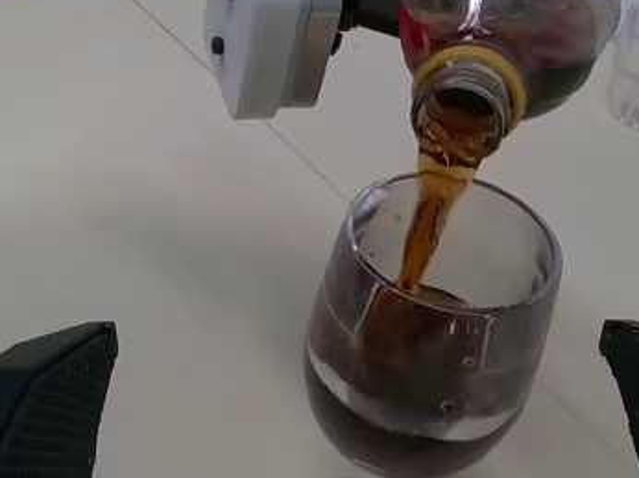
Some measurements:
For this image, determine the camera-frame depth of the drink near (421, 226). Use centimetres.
20.8 centimetres, roughly.
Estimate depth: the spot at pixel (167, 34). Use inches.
Depth: 26.1 inches.
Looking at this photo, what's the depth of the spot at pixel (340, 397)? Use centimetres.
It's 20.4 centimetres away.
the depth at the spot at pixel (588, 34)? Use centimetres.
Its depth is about 19.7 centimetres.
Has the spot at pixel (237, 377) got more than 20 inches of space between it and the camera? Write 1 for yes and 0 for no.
0
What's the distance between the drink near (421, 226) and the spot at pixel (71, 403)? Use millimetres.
Looks like 140 millimetres.
